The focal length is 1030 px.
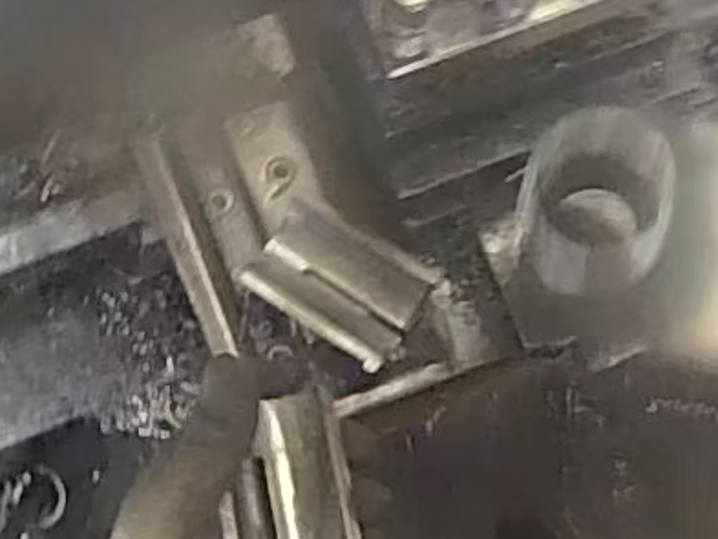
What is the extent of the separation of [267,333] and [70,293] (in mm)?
161

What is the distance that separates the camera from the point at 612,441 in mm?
1414

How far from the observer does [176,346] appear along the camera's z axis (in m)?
0.68

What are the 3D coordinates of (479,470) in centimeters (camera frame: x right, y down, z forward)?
(16.8, 28.0, 142.6)

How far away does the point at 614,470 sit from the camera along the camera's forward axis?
1.40 meters

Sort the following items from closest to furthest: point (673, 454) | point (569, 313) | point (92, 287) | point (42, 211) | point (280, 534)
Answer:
point (280, 534)
point (569, 313)
point (42, 211)
point (92, 287)
point (673, 454)

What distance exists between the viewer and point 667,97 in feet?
1.72

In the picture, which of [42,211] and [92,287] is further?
[92,287]

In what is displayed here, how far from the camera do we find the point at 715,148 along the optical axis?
1.235ft

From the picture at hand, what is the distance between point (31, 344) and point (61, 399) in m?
0.04

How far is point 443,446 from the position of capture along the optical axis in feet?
4.68

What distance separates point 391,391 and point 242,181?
0.476 feet

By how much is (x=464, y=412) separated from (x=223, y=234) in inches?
35.82

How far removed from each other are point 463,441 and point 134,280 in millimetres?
849

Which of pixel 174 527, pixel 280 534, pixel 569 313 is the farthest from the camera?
pixel 569 313

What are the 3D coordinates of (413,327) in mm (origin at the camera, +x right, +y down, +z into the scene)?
(30, 32, 559)

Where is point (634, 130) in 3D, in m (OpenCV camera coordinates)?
(0.094, -0.047, 0.352)

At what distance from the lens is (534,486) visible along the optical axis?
142.0 centimetres

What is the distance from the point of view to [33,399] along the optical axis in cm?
65.5

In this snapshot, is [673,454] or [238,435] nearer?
[238,435]

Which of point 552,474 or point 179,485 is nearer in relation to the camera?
point 179,485

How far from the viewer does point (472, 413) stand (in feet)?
4.71

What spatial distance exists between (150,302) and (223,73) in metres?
0.16
